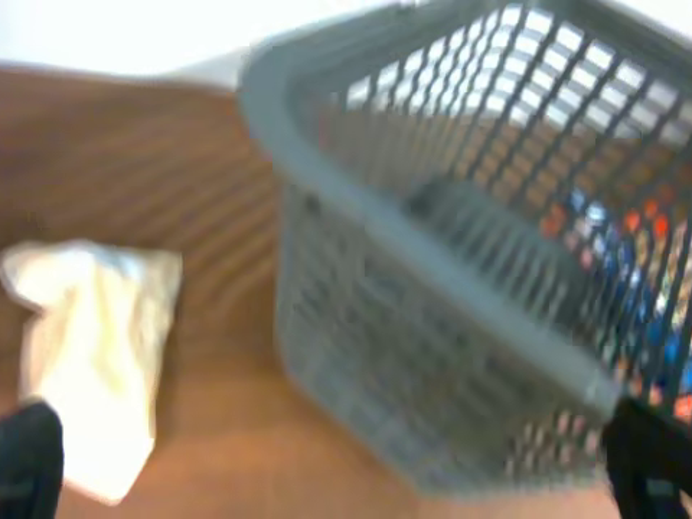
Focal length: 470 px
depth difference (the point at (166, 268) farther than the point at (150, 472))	0.092 m.
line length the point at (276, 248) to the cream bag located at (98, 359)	0.212 m.
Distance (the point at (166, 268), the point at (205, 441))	0.162 m.
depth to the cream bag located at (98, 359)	0.338 m.
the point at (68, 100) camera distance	0.560 m.
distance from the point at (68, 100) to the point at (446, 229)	0.468 m.
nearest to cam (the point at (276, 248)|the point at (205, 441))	The point at (205, 441).
